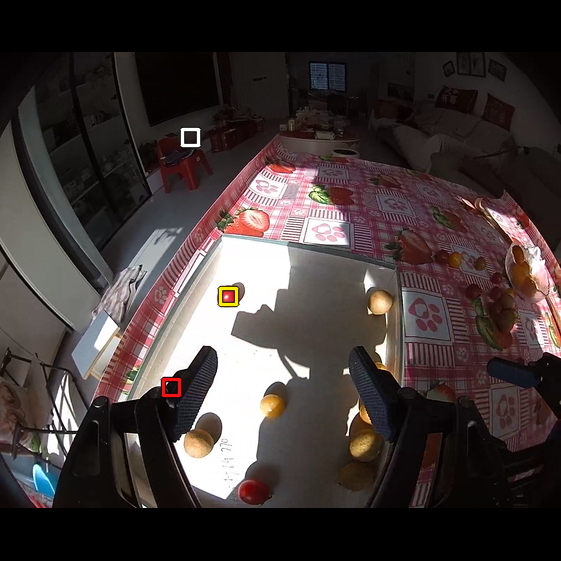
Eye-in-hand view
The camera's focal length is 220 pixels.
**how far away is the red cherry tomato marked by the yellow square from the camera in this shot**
210 millimeters.

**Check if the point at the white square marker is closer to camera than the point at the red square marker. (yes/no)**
no

